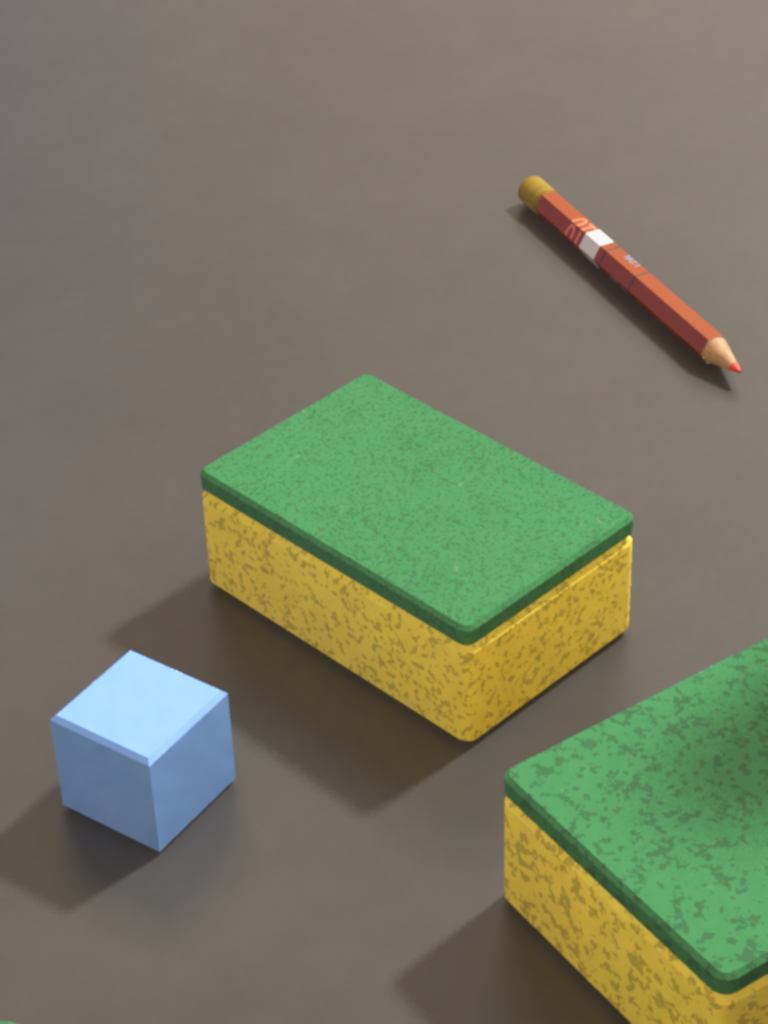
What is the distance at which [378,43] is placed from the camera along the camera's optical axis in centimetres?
85.1

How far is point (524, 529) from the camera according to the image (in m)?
0.558

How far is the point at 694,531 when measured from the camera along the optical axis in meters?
0.615

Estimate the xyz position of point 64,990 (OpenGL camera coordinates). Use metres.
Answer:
(-0.067, -0.101, -0.495)

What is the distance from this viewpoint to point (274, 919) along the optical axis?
51.0cm

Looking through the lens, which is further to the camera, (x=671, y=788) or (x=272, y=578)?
(x=272, y=578)

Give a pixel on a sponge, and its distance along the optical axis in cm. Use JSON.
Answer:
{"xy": [419, 553], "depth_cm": 55.2}

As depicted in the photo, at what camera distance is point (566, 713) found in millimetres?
560

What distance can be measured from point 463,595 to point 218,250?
234 mm

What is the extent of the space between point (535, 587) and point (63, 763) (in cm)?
11.5

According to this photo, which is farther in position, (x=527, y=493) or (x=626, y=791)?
(x=527, y=493)

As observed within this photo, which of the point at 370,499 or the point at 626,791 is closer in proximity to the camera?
the point at 626,791

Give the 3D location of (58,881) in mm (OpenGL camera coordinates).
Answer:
(-72, -82, -521)

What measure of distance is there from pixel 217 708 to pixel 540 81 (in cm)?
36.7

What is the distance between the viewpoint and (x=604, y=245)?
0.716m

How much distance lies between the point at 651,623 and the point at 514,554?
5.3 cm

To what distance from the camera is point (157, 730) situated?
518mm

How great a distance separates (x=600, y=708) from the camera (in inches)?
22.09
